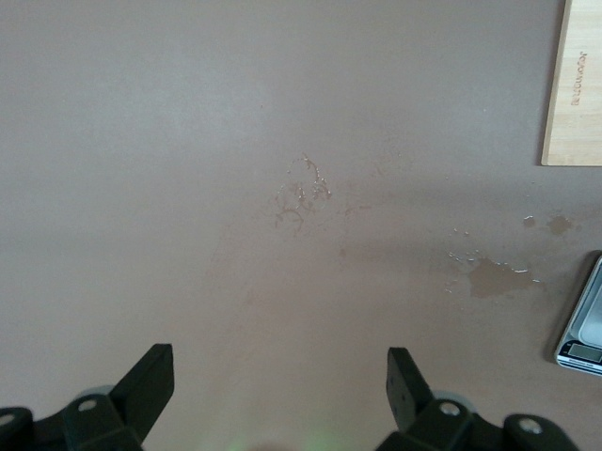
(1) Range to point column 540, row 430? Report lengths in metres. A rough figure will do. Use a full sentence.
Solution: The camera sees point column 540, row 430 at a depth of 0.09 metres.
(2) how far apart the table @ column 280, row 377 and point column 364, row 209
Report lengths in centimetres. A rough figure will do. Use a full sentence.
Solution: A straight line from the table @ column 280, row 377 to point column 364, row 209 would be 33 centimetres long.
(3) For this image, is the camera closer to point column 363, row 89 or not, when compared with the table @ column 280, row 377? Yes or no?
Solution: yes
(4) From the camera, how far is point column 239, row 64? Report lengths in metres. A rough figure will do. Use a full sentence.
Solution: Point column 239, row 64 lies at roughly 0.53 metres from the camera.
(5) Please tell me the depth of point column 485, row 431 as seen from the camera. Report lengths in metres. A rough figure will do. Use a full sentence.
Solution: The depth of point column 485, row 431 is 0.10 metres.
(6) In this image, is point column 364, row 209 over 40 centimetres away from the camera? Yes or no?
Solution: yes
